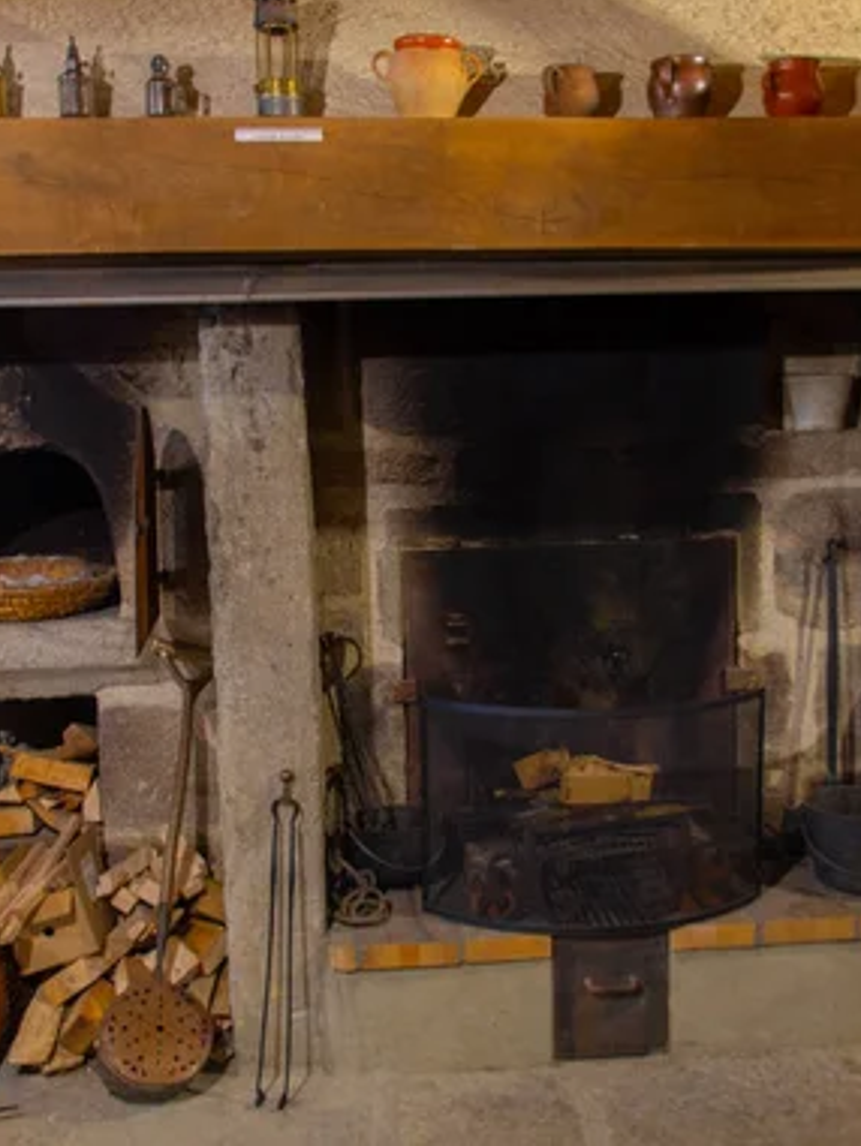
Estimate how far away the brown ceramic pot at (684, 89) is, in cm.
223.6
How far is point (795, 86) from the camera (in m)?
2.262
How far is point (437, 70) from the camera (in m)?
2.188
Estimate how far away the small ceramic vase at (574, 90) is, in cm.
225.8
